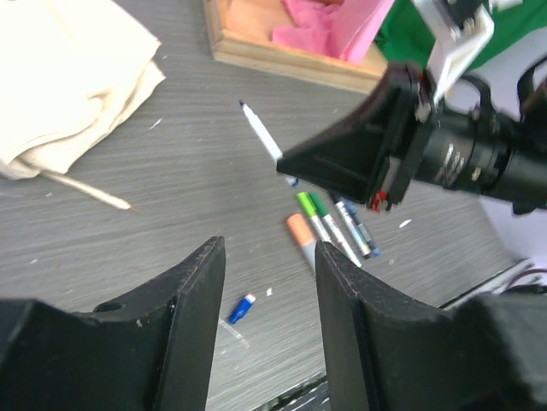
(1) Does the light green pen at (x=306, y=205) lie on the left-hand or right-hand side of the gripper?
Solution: right
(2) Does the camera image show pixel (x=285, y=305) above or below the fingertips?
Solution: Below.
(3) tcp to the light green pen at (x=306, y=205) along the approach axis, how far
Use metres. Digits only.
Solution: 0.242
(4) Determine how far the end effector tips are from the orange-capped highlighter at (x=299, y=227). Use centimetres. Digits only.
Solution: 32.6
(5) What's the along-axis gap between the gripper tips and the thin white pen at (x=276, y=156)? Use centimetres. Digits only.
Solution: 13.6
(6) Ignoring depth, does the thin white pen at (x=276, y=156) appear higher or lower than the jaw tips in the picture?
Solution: Higher.
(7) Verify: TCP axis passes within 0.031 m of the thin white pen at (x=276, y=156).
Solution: No.
